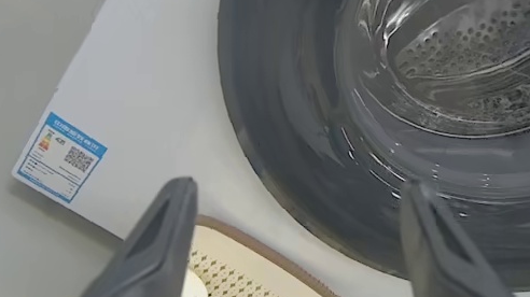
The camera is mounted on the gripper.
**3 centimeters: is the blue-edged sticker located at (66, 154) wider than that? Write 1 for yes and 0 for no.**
1

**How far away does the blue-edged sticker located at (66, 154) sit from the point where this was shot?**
The camera is separated from the blue-edged sticker located at (66, 154) by 54.2 centimeters.

